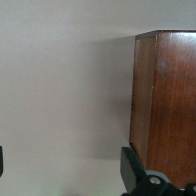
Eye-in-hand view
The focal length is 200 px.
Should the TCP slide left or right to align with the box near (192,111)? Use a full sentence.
The lateral correction needed for the box near (192,111) is to the right.
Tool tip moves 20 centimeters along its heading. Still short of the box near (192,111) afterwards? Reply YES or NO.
YES
